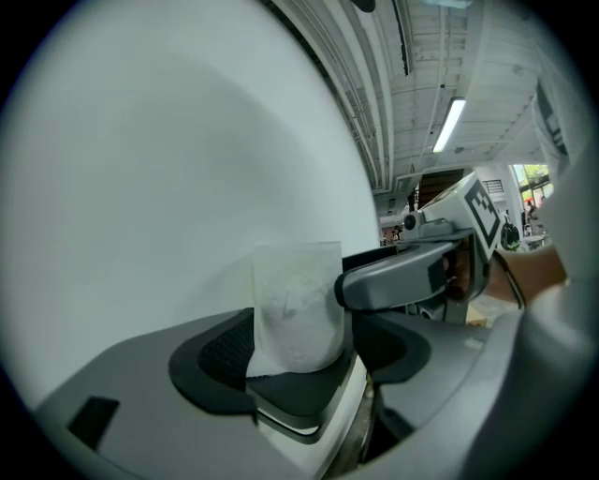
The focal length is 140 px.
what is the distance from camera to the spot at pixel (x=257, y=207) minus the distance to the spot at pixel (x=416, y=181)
-269.6 cm
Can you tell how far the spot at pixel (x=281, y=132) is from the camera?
23.7 cm
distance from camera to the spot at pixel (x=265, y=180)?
19.0 cm
